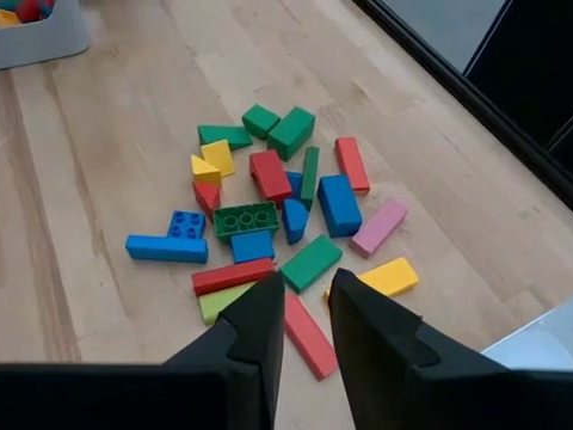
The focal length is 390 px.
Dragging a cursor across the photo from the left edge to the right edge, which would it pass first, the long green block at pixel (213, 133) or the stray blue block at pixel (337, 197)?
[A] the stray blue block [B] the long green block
[B] the long green block
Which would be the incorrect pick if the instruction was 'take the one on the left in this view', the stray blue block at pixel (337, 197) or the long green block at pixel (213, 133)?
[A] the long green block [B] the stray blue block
[B] the stray blue block
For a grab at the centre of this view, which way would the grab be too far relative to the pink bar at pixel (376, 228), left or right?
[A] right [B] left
[B] left
